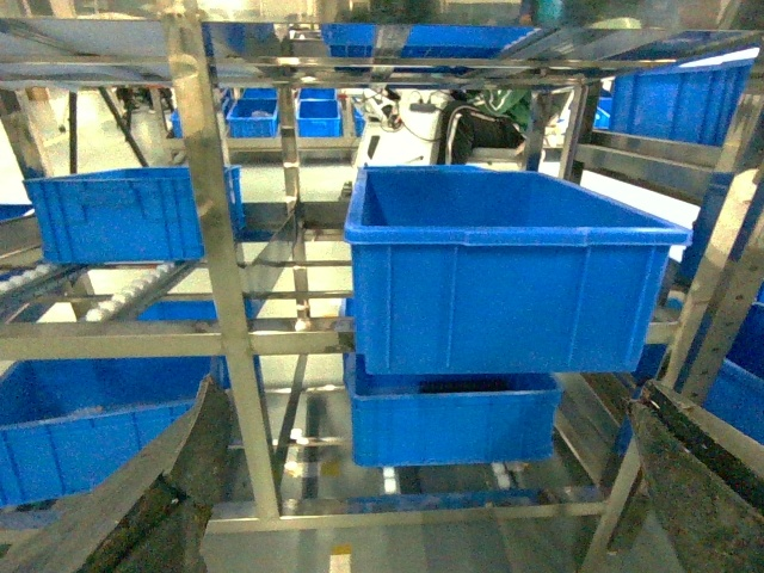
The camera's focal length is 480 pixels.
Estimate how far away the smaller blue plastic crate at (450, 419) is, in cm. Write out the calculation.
Real size ≈ 40.8 cm
Edge pixels: (353, 409), (551, 430)
Size in pixels = √((551 − 353)² + (430 − 409)²) = 199 px
Distance from the camera = focal length × real size / size in pixels = 480 × 40.8 / 199 = 98.4 cm
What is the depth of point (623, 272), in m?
0.503
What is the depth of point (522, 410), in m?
0.961
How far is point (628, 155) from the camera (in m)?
1.014
